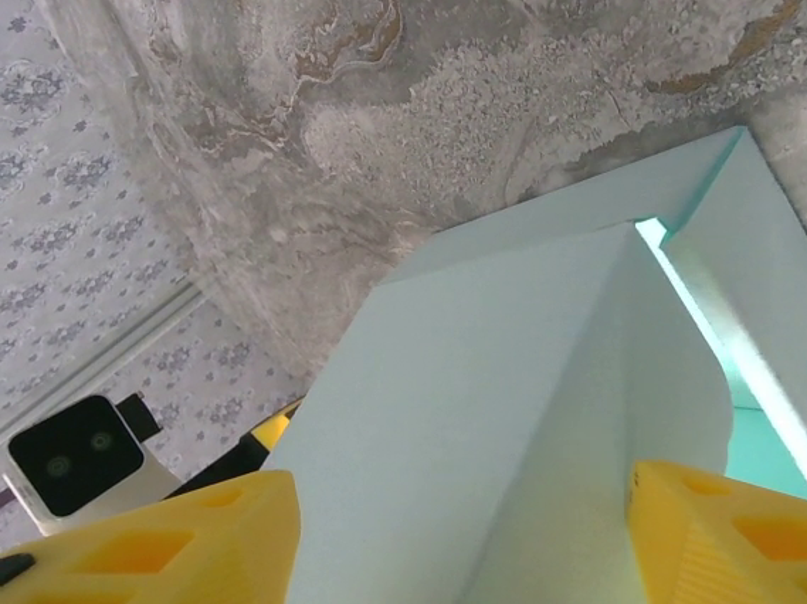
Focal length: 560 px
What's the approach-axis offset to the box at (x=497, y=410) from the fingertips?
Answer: 1.5 cm.
